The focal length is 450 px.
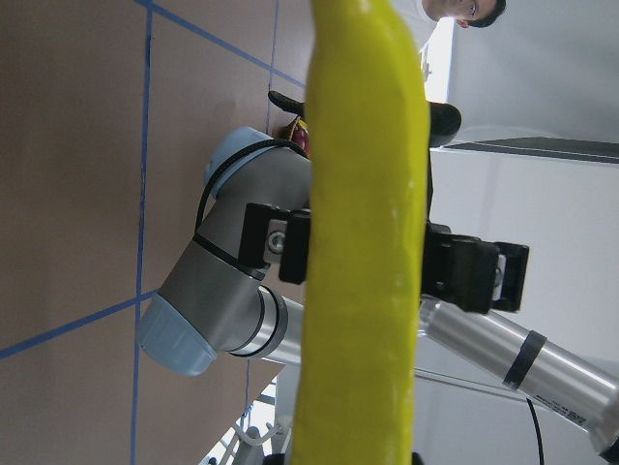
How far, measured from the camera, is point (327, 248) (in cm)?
13.0

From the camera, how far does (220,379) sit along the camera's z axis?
938 millimetres

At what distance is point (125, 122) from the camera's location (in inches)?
22.41

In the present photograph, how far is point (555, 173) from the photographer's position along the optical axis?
221.0 centimetres

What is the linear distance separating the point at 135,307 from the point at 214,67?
1.327 feet

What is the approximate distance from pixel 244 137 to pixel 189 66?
342mm

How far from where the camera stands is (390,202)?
127 mm

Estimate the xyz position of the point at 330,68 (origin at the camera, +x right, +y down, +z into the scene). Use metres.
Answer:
(0.006, -0.046, 0.124)

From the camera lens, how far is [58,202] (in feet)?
1.61

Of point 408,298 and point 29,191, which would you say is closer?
point 408,298

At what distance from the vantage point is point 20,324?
46.9 cm

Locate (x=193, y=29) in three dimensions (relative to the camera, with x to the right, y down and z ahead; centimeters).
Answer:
(-17.4, -30.8, 67.4)

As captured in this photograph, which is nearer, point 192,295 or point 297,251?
point 297,251

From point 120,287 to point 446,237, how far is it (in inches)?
21.69

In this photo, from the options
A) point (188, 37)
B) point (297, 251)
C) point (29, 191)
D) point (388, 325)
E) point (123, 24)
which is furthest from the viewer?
point (188, 37)

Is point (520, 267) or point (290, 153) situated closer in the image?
point (520, 267)

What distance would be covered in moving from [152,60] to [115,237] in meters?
0.24

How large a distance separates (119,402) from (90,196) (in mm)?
305

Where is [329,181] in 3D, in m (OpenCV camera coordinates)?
(0.006, -0.015, 0.129)

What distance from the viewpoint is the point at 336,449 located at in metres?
0.13

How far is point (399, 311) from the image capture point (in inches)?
5.06

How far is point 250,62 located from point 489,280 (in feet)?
2.67

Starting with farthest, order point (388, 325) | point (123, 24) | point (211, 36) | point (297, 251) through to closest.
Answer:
point (211, 36) → point (123, 24) → point (297, 251) → point (388, 325)
